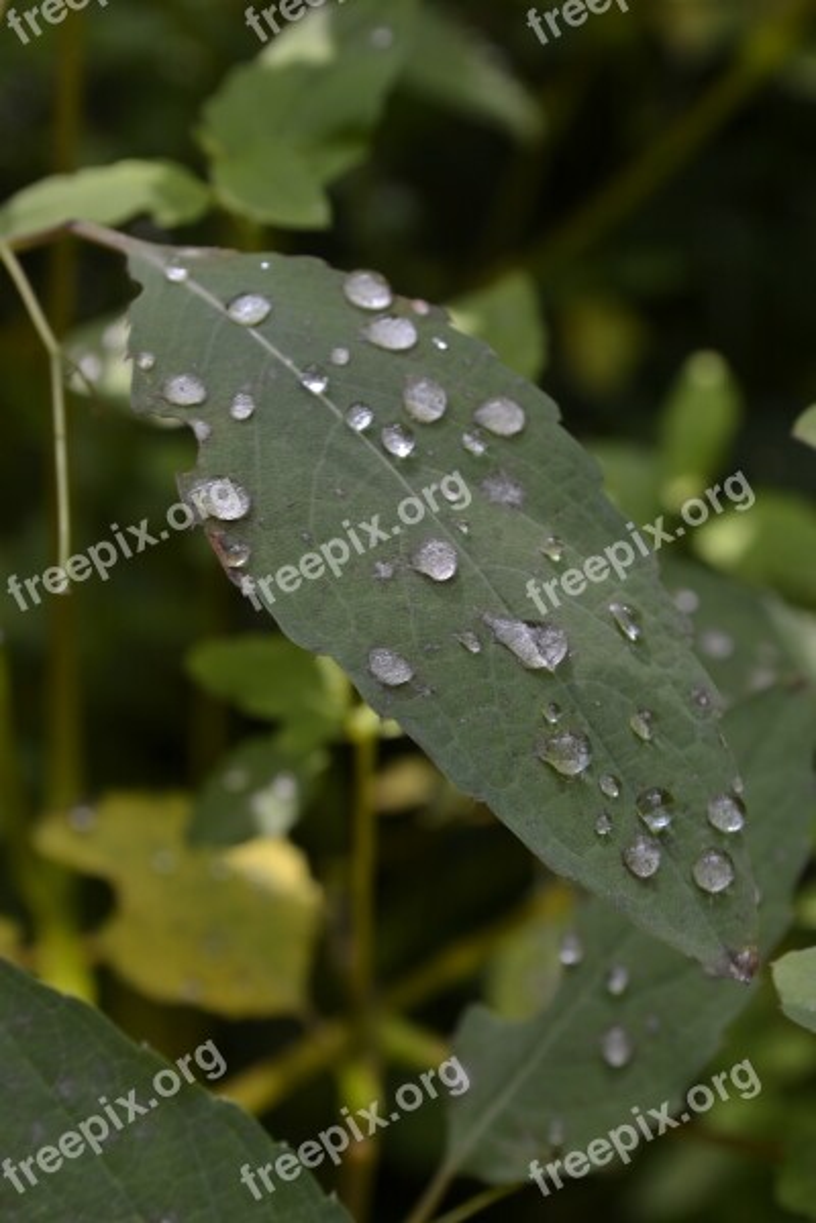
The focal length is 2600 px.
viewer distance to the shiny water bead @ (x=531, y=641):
21.6 centimetres.
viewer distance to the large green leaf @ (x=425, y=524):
22.1 centimetres.
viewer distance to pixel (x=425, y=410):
23.0 centimetres.
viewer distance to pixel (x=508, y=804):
20.9 centimetres.
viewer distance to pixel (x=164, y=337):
23.6 centimetres.
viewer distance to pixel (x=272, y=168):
28.5 centimetres.
